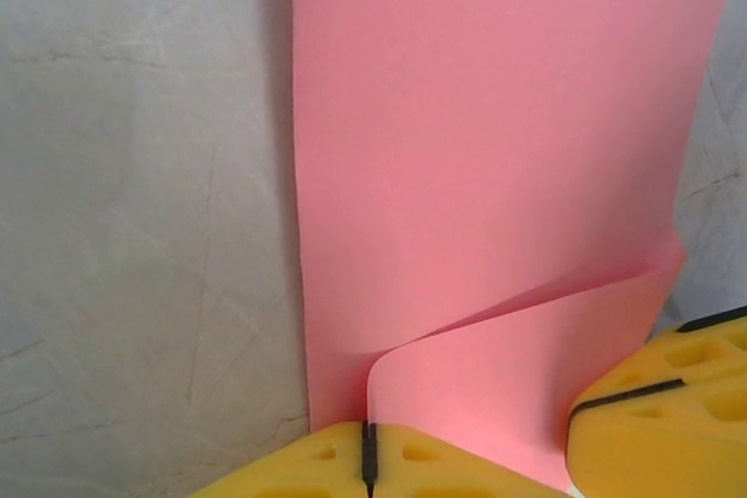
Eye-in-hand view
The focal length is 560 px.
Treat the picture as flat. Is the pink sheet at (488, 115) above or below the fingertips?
above
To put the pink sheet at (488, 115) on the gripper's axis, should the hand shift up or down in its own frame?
up
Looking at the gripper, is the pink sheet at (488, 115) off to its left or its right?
right
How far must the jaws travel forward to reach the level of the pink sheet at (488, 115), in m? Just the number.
0.03
